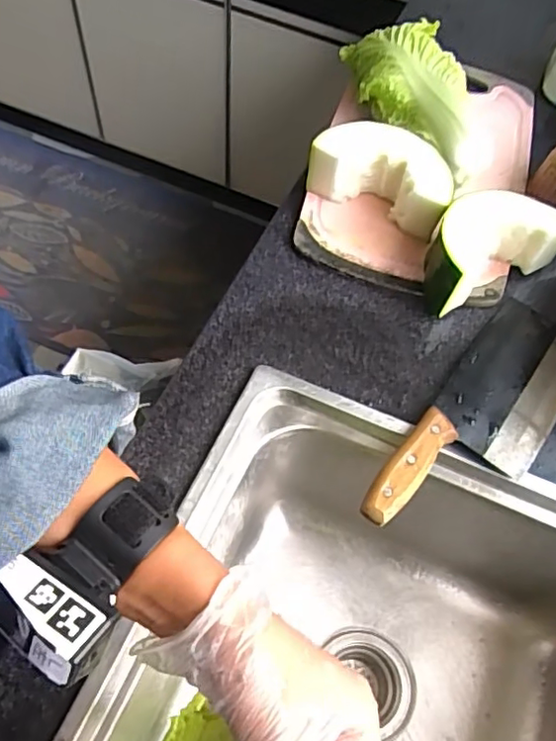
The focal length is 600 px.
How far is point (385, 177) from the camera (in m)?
0.611
